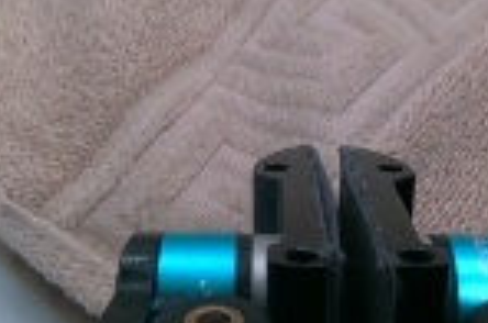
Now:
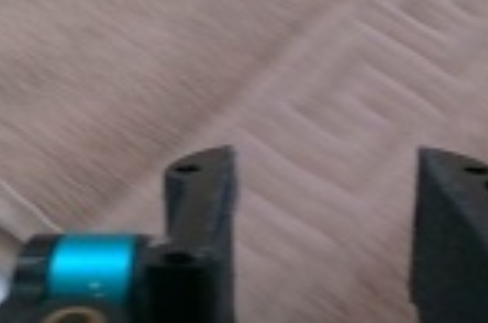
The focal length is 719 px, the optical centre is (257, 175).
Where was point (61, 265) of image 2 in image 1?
on the gripper
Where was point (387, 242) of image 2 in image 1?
out of view
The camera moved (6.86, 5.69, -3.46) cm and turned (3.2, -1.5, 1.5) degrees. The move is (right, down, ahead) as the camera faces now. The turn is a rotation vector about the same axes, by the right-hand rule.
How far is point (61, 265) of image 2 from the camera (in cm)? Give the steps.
Match in image 1: it moves with the camera, so can't triangulate
Depth by eye: about 8.0 cm
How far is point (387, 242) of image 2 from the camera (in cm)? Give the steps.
Match in image 1: out of view, so can't triangulate
Depth by eye: about 15.9 cm
